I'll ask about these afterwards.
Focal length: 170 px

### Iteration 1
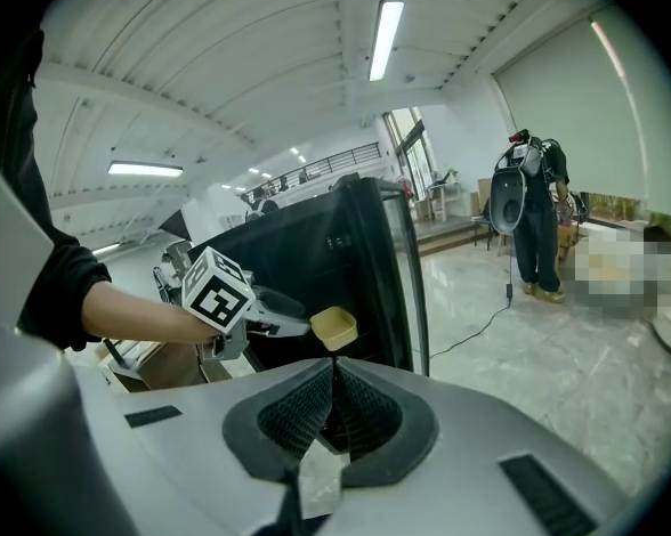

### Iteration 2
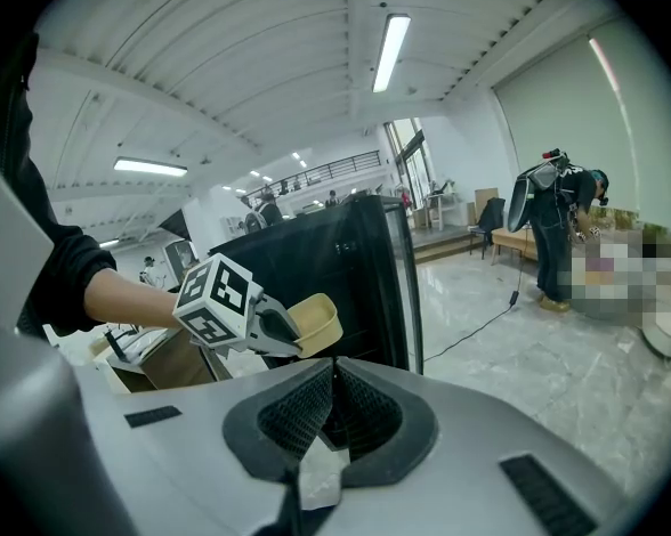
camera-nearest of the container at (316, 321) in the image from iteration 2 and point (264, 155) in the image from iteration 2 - The container at (316, 321) in the image from iteration 2
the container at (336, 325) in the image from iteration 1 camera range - 1.8ft
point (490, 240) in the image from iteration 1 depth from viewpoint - 7.2ft
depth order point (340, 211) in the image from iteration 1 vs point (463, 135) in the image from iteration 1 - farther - Point (463, 135) in the image from iteration 1
